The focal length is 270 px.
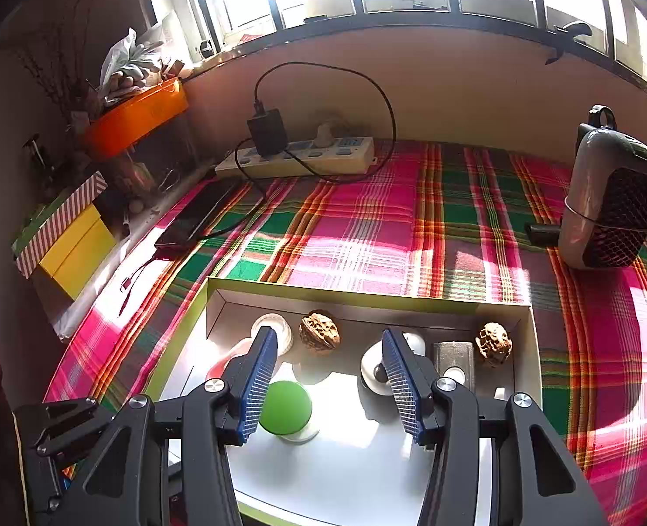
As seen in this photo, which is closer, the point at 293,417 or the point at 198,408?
the point at 198,408

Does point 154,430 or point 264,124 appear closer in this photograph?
point 154,430

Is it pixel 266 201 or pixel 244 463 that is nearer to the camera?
pixel 244 463

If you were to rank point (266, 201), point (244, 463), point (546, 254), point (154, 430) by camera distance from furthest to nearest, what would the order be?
point (266, 201) > point (546, 254) > point (244, 463) > point (154, 430)

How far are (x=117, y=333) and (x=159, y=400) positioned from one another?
0.148 metres

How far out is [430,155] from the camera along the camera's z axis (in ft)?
1.145

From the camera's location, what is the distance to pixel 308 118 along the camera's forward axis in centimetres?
42.1

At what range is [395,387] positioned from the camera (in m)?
0.093

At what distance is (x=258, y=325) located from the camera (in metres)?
0.184

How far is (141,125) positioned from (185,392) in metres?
0.434

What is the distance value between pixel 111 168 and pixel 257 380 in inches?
21.49

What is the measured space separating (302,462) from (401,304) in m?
0.119

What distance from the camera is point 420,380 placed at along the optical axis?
0.257 feet

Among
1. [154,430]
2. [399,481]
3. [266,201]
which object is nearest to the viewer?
[154,430]

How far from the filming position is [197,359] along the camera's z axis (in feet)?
0.635

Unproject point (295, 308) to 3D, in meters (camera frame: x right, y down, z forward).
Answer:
(-0.022, 0.035, 0.203)

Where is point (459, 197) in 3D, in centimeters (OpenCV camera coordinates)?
(15.4, -7.4, 27.1)

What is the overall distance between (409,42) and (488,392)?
16.68 inches

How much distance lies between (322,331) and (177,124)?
0.527 m

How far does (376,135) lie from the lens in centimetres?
40.9

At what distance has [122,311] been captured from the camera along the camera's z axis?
25.9 cm

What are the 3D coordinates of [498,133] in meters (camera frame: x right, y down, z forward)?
(0.276, -0.205, 0.321)

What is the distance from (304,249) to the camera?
0.258m
